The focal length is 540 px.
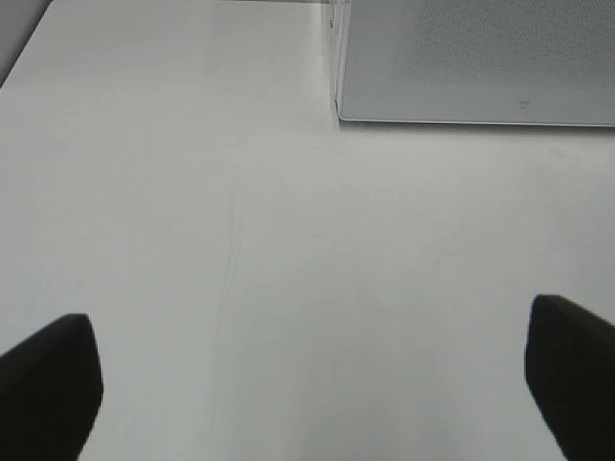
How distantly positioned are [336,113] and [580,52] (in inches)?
8.93

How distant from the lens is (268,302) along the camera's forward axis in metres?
0.41

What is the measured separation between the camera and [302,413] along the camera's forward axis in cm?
36.0

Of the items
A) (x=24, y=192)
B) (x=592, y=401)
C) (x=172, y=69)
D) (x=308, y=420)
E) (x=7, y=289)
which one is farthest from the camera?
(x=172, y=69)

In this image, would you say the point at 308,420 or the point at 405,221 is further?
the point at 405,221

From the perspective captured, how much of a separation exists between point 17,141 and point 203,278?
246 millimetres

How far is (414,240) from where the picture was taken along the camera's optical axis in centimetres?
45.1

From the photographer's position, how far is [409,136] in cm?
53.1

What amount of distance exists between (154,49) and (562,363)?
0.60 meters

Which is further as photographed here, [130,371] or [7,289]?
[7,289]

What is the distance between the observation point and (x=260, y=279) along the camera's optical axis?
42.5cm

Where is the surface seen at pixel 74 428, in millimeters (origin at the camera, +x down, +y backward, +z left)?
(39, -111, 46)

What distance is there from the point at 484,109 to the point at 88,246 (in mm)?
377

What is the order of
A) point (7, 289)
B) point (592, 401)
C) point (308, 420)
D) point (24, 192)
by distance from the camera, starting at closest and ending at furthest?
1. point (592, 401)
2. point (308, 420)
3. point (7, 289)
4. point (24, 192)

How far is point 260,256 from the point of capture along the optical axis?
438 mm

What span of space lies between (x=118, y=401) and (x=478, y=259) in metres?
0.29

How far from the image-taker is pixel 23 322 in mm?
398

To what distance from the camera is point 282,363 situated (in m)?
0.38

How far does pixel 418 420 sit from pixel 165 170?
303mm

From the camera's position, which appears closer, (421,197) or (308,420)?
(308,420)

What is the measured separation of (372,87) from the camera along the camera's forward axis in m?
0.49

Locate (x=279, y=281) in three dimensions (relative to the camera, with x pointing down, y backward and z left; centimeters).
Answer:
(4.0, -42.4, 2.2)

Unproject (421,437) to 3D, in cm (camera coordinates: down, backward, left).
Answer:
(13.2, -35.2, -7.3)
